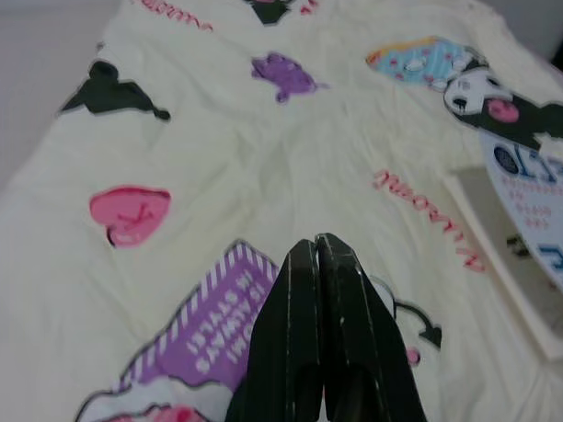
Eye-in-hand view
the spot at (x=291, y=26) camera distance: 621 millimetres
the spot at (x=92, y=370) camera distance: 255 millimetres
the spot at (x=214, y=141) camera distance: 418 millimetres
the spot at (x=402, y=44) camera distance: 576 millimetres
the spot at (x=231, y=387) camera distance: 255 millimetres
